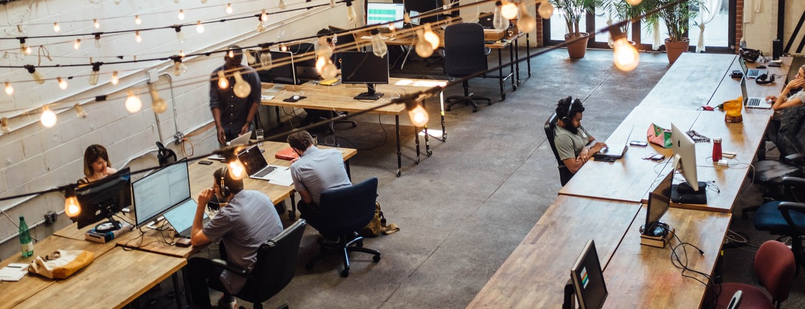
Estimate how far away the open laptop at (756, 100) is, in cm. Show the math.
Edges: (741, 80), (770, 107)
Actual size ≈ 37.4 cm
Apparent size = sqrt((770 - 741)^2 + (107 - 80)^2) = 40 px
Focal length ≈ 750 px
Depth = focal length * actual size / apparent size = 750 * 37.4 / 40 = 701.2 cm
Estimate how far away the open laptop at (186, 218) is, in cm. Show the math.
Edges: (170, 224), (196, 202)
Actual size ≈ 24.3 cm
Apparent size = sqrt((196 - 170)^2 + (224 - 202)^2) = 34 px
Depth = focal length * actual size / apparent size = 750 * 24.3 / 34 = 536.0 cm
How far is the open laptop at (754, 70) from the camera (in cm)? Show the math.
Edges: (739, 62), (768, 71)
Actual size ≈ 33.2 cm
Apparent size = sqrt((768 - 739)^2 + (71 - 62)^2) = 30 px
Depth = focal length * actual size / apparent size = 750 * 33.2 / 30 = 830.0 cm
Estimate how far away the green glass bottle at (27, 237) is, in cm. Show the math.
Edges: (22, 216), (28, 257)
Actual size ≈ 26.8 cm
Apparent size = sqrt((28 - 22)^2 + (257 - 216)^2) = 41 px
Depth = focal length * actual size / apparent size = 750 * 26.8 / 41 = 490.2 cm
